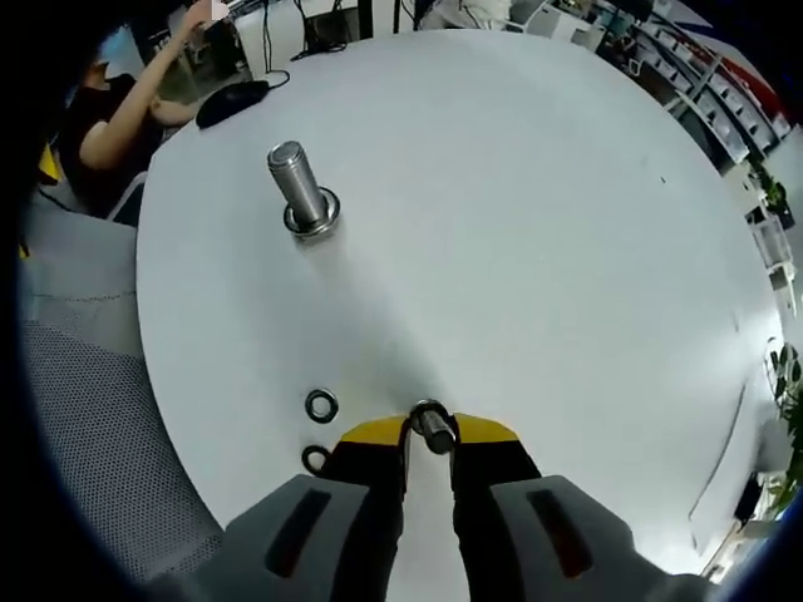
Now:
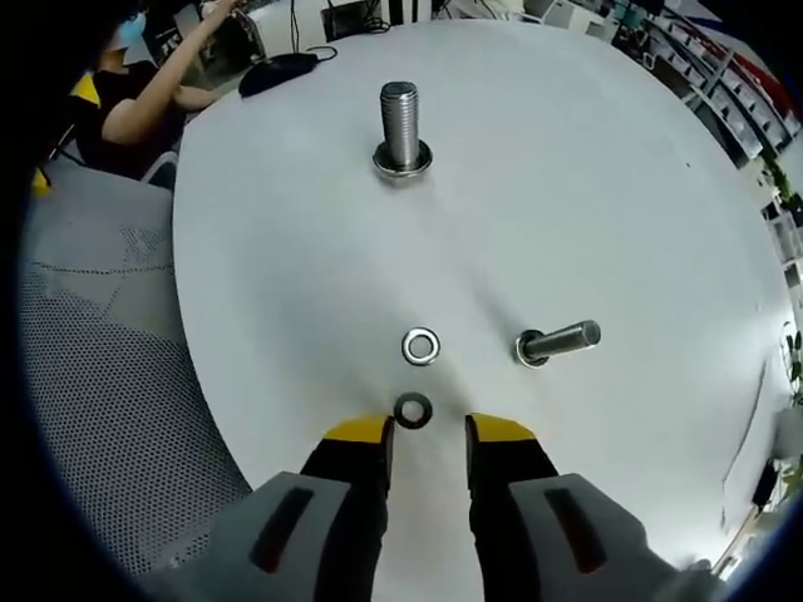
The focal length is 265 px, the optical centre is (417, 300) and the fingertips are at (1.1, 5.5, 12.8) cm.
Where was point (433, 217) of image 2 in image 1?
[354, 263]
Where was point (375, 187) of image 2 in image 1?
[290, 244]
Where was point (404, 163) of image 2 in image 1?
[314, 220]
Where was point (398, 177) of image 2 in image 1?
[307, 237]
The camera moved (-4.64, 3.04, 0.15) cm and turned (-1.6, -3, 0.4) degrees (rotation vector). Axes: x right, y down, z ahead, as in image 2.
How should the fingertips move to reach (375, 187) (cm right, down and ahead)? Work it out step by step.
Match in image 1: (290, 244)
Lens distortion: too large to triangulate
Estimated depth: about 15.8 cm
Right of the camera: about -2.7 cm
Down from the camera: about -7.3 cm
Offset = (right, down, depth) - fingertips = (-2.7, -7.3, 15.8) - (1.1, 5.5, 12.8) = (-3.8, -12.8, 3.0) cm
Between the fingers? no
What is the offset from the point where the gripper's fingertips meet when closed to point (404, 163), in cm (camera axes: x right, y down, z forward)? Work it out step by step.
Match in image 1: (314, 220)
Lens distortion: too large to triangulate
Estimated depth: about 14.1 cm
Right of the camera: about -0.8 cm
Down from the camera: about -8.1 cm
Offset = (right, down, depth) - fingertips = (-0.8, -8.1, 14.1) - (1.1, 5.5, 12.8) = (-1.9, -13.6, 1.3) cm
Between the fingers? no
